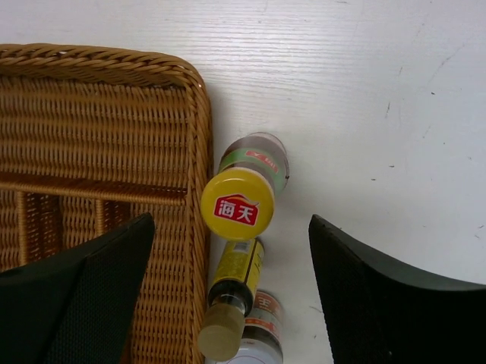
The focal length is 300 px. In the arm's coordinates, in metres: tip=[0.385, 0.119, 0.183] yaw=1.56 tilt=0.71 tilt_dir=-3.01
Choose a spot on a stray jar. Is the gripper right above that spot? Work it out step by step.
Stray jar: pixel (238, 196)
Going straight down, the gripper lands at: (230, 219)
Offset right in the picture ≈ 0.006 m
Offset up in the picture ≈ 0.015 m
Picture right, in the arm's axes = (cos(yaw), sin(yaw)) = (cos(1.56), sin(1.56)) = (0.011, 1.000)
Picture up, in the arm's axes = (-sin(yaw), cos(yaw)) = (-1.000, 0.011)
Move = offset right * picture right + offset up * picture up = 0.006 * (0.011, 1.000) + 0.015 * (-1.000, 0.011) = (-0.015, 0.006) m
Goal = tip + move = (0.385, 0.119) + (-0.015, 0.006) = (0.370, 0.125) m
Length of the move = sqrt((-0.015)^2 + 0.006^2) = 0.016 m
Lined up (within 0.02 m)? 0.016 < 0.02, so yes
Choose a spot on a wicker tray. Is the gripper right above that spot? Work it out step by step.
Wicker tray: pixel (105, 127)
Going straight down, the gripper lands at: (230, 219)
Offset right in the picture ≈ -0.167 m
Offset up in the picture ≈ 0.047 m
Picture right, in the arm's axes = (cos(yaw), sin(yaw)) = (cos(1.56), sin(1.56)) = (0.011, 1.000)
Picture up, in the arm's axes = (-sin(yaw), cos(yaw)) = (-1.000, 0.011)
Move = offset right * picture right + offset up * picture up = -0.167 * (0.011, 1.000) + 0.047 * (-1.000, 0.011) = (-0.049, -0.166) m
Goal = tip + move = (0.385, 0.119) + (-0.049, -0.166) = (0.336, -0.047) m
Length of the move = sqrt((-0.049)^2 + (-0.166)^2) = 0.173 m
Lined up (within 0.02 m)? 0.173 >= 0.02, so no
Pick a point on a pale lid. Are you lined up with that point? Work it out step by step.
Pale lid: pixel (223, 324)
Going straight down, the gripper lands at: (230, 219)
Offset right in the picture ≈ -0.010 m
Offset up in the picture ≈ -0.079 m
Picture right, in the arm's axes = (cos(yaw), sin(yaw)) = (cos(1.56), sin(1.56)) = (0.011, 1.000)
Picture up, in the arm's axes = (-sin(yaw), cos(yaw)) = (-1.000, 0.011)
Move = offset right * picture right + offset up * picture up = -0.010 * (0.011, 1.000) + (-0.079) * (-1.000, 0.011) = (0.079, -0.011) m
Goal = tip + move = (0.385, 0.119) + (0.079, -0.011) = (0.464, 0.108) m
Length of the move = sqrt(0.079^2 + (-0.011)^2) = 0.080 m
Lined up (within 0.02 m)? 0.080 >= 0.02, so no
